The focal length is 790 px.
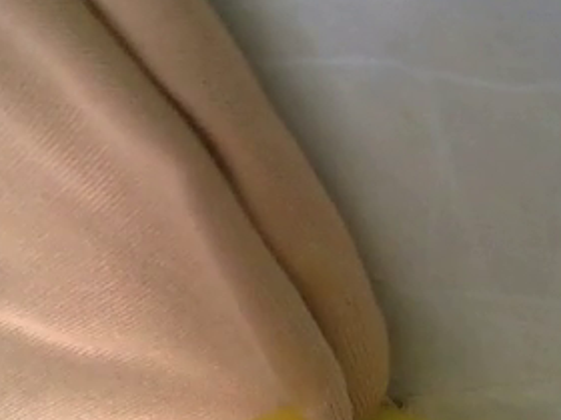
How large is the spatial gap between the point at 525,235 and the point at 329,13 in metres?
0.027

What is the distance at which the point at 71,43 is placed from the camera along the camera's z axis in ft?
0.249

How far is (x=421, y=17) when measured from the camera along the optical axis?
0.192 feet

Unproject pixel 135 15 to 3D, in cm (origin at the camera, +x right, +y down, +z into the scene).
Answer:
(-1.3, -1.8, 7.0)

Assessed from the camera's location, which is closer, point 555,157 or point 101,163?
point 555,157

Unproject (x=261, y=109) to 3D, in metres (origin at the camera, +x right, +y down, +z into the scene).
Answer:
(-0.002, -0.009, 0.072)

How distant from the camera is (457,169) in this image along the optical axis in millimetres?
67

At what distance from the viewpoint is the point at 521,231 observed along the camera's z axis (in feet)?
0.227

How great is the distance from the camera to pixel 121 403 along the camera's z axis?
0.111m

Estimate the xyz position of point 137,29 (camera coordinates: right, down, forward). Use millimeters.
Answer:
(-13, -16, 71)

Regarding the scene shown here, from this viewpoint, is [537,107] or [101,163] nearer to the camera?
[537,107]

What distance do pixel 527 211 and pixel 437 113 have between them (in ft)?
0.041

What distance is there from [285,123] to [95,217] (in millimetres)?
29

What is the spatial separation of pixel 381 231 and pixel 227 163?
0.016 meters

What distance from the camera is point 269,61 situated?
68mm

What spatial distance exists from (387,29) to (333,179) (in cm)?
1.8

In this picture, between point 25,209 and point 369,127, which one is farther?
point 25,209

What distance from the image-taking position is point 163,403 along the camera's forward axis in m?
0.106

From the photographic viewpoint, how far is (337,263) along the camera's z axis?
3.08 inches

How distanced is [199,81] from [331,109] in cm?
1.3

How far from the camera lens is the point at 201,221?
0.261 ft
